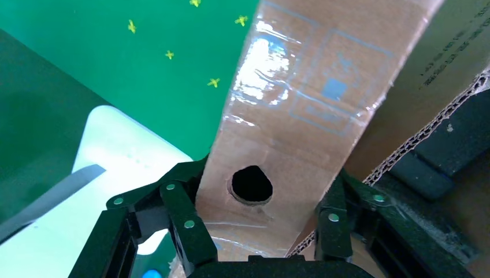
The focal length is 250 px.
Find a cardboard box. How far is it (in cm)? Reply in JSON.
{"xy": [327, 49], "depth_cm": 8.4}
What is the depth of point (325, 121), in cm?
9.4
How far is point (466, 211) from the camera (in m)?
0.348
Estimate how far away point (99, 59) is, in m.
0.399
